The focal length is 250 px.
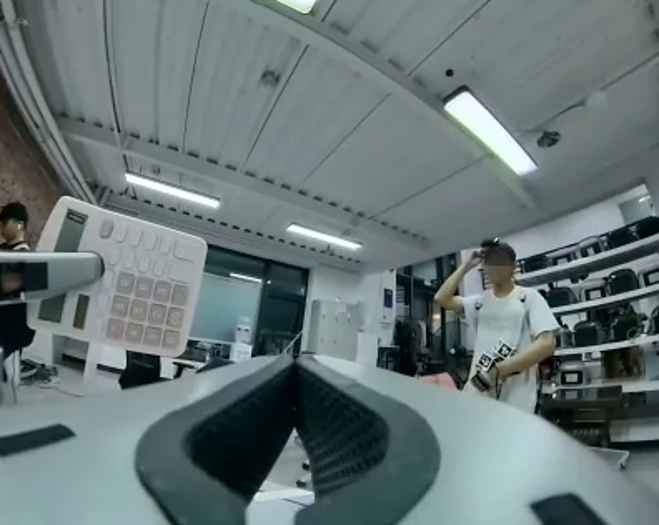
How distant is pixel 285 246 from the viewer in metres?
4.775

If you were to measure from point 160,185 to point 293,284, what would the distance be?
3132mm

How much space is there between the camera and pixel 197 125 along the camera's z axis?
2.010 m

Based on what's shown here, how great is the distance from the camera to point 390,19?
112.1 centimetres

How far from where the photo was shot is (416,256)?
4.502m

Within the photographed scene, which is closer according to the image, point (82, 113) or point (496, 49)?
point (496, 49)

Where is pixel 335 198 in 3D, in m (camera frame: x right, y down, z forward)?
(0.083, -0.827, 3.184)

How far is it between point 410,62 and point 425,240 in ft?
10.393

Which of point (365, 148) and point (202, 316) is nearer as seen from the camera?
point (365, 148)

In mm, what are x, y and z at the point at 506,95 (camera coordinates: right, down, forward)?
(1429, -1249, 1526)

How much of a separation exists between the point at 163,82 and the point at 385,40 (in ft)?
5.822

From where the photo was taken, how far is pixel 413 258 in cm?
458.9

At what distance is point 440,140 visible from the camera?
2.088 meters

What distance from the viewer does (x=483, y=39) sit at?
45.26 inches

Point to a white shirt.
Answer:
(500, 316)

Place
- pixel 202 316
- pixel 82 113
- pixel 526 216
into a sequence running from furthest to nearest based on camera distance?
1. pixel 202 316
2. pixel 526 216
3. pixel 82 113

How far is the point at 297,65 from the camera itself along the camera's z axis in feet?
4.829

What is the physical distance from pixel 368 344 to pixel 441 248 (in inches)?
90.83
